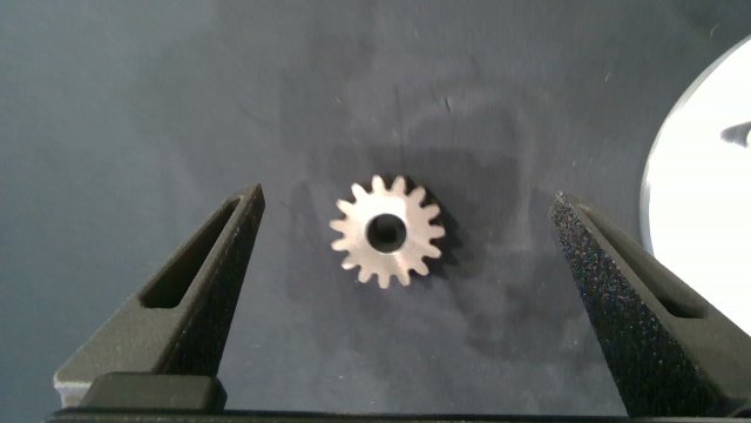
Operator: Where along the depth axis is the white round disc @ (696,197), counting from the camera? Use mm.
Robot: 142 mm.
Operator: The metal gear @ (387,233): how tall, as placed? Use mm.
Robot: 24 mm.
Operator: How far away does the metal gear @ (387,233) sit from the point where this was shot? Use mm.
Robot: 150 mm.
